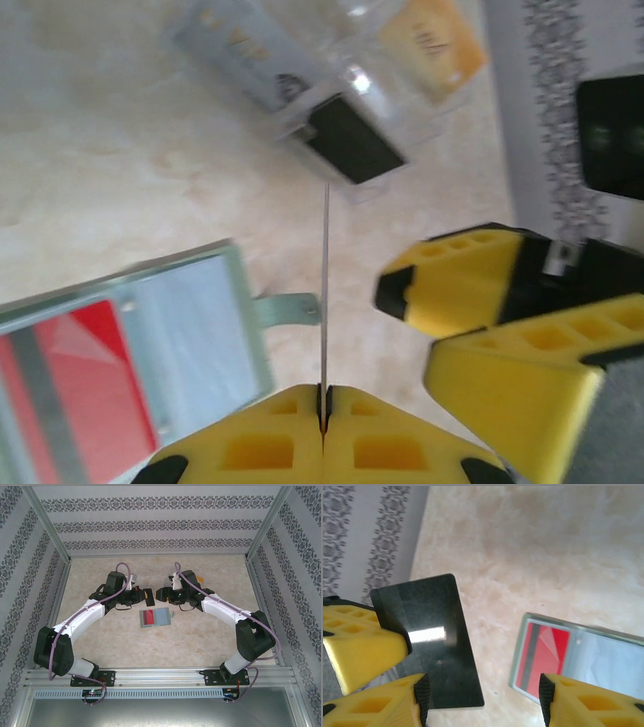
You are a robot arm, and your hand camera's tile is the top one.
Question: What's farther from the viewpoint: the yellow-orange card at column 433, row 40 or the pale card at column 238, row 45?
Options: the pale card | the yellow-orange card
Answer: the yellow-orange card

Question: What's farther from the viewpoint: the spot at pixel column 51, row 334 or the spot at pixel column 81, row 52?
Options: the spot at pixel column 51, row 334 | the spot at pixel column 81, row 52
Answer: the spot at pixel column 81, row 52

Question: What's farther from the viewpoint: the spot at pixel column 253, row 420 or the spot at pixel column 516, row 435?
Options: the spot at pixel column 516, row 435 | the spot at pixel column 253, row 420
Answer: the spot at pixel column 516, row 435

